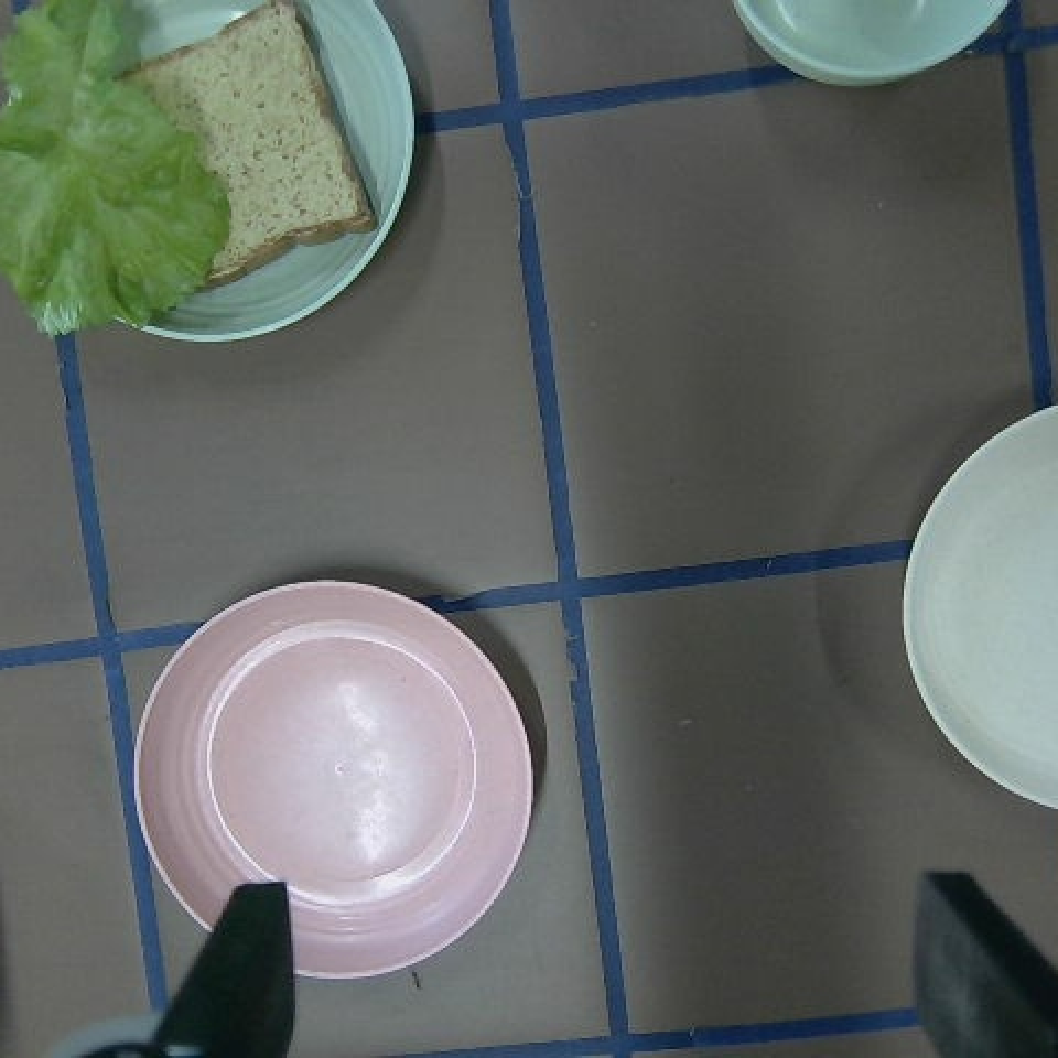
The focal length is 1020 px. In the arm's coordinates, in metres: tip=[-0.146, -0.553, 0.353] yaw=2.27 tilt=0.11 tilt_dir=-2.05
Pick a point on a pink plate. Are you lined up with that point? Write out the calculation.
Pink plate: pixel (338, 772)
Where the gripper would land: (579, 637)
Offset right in the picture ≈ -0.127 m
Offset up in the picture ≈ -0.068 m
Picture right, in the arm's axes = (cos(yaw), sin(yaw)) = (cos(2.27), sin(2.27)) = (-0.644, 0.765)
Picture up, in the arm's axes = (-sin(yaw), cos(yaw)) = (-0.765, -0.644)
Move = offset right · picture right + offset up · picture up = -0.127 · (-0.644, 0.765) + (-0.068) · (-0.765, -0.644) = (0.134, -0.053) m
New position = tip + move = (-0.146, -0.553) + (0.134, -0.053) = (-0.012, -0.606) m
Distance to move = √(0.134² + (-0.053)²) = 0.144 m
Lined up (within 0.02 m)? 0.144 ≥ 0.02, so no
